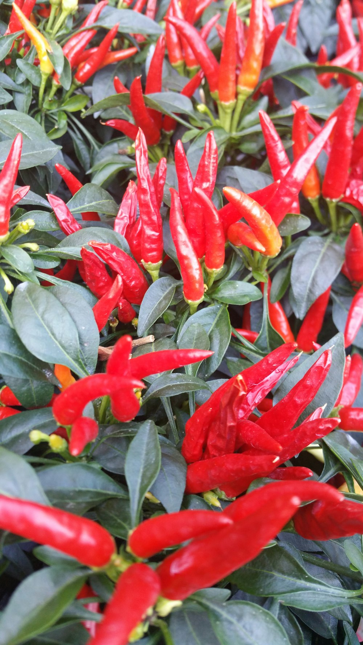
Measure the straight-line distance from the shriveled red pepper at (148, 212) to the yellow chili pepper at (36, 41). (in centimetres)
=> 10.9
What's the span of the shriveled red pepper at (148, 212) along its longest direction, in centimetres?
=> 5.7
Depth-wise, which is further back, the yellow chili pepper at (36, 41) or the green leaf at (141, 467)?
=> yellow chili pepper
